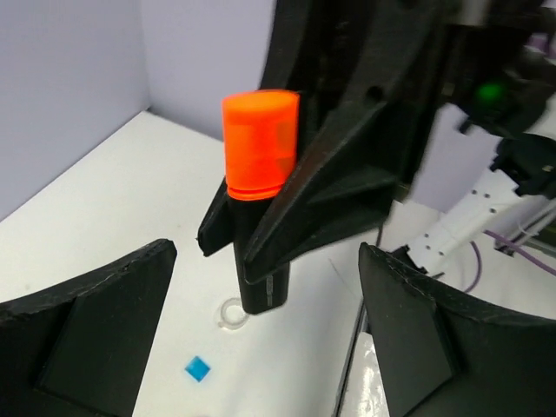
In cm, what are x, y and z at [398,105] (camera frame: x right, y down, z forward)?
(4.8, -4.3, 13.6)

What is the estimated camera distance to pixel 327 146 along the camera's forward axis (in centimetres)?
12.7

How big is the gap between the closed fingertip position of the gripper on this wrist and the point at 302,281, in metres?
0.549

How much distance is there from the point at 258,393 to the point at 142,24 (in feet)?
2.714

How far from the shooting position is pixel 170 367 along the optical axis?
54.0cm

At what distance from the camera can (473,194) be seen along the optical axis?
0.488m

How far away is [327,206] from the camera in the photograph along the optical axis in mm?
144

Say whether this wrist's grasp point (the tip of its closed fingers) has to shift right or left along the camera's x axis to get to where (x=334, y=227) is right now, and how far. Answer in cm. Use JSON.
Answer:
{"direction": "right", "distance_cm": 3.1}

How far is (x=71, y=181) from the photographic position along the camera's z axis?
0.742 metres

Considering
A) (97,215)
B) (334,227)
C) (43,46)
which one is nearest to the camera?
(334,227)

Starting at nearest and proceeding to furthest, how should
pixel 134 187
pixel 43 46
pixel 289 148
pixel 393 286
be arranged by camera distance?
pixel 393 286
pixel 289 148
pixel 43 46
pixel 134 187

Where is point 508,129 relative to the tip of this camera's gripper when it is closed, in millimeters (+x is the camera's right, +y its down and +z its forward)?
(169, -75, 89)

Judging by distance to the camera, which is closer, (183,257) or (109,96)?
(183,257)

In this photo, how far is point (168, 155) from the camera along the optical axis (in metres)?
0.844

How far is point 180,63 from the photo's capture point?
837mm

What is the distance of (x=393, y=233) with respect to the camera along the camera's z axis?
79.8cm

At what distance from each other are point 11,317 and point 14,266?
682 millimetres

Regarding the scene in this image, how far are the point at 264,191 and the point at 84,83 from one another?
2.485 feet

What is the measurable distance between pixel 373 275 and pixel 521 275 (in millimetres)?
859

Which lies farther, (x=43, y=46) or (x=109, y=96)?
(x=109, y=96)

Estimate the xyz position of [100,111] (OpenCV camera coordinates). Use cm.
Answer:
(-41.5, -23.3, 79.0)

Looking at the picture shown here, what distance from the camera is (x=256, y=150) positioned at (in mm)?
119

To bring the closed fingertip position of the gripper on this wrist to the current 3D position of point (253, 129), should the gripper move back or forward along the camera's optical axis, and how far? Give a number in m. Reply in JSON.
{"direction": "back", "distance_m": 0.035}

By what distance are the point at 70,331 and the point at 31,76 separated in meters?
0.699

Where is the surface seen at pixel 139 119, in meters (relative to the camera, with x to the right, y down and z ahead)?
(-0.374, -0.248, 0.914)

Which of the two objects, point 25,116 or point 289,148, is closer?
point 289,148

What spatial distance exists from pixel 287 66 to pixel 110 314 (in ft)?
0.378
